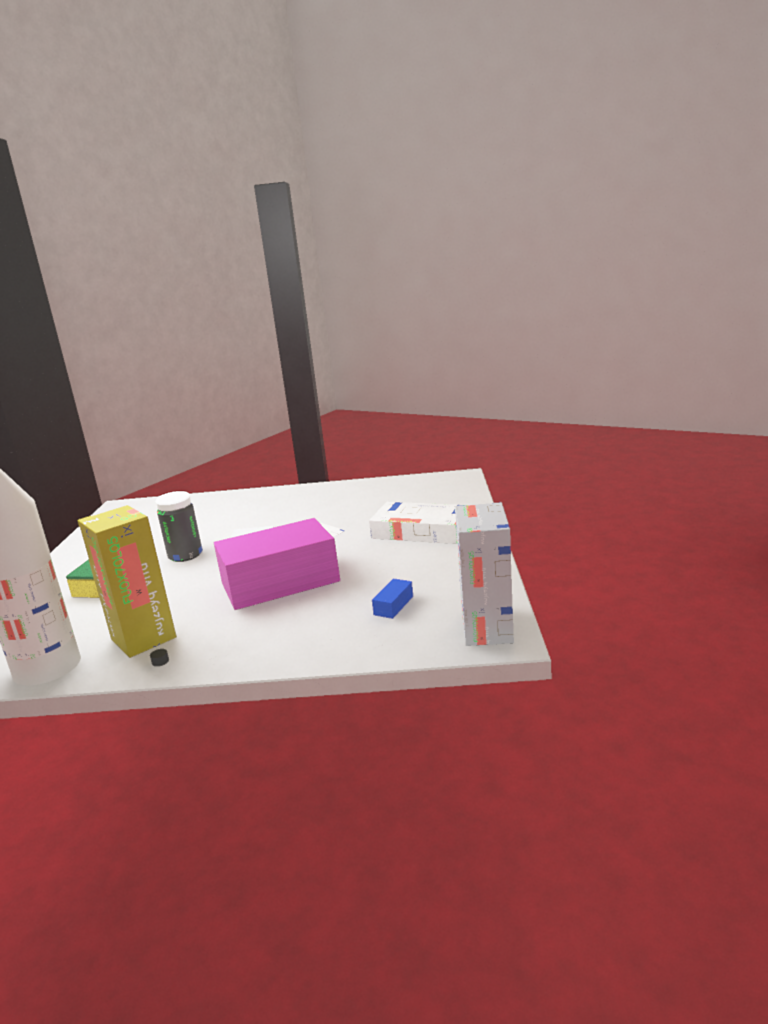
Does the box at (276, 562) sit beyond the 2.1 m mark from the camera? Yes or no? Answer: No
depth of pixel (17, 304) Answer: 2.36 m
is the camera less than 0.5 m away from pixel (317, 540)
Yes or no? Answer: No
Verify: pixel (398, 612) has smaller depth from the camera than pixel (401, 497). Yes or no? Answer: Yes
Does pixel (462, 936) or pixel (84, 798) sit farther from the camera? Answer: Pixel (84, 798)
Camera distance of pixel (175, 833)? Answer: 1.47 m
